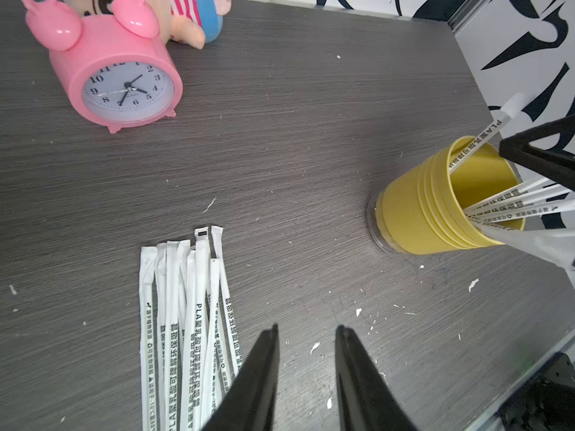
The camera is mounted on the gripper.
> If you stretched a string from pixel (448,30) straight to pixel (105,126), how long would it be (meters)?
0.795 m
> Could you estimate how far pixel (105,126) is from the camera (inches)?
11.8 in
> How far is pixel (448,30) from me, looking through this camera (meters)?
0.595 m
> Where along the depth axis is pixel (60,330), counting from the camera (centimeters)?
24.4 cm
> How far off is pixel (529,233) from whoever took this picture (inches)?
7.9 in
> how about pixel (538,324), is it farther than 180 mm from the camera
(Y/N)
Y
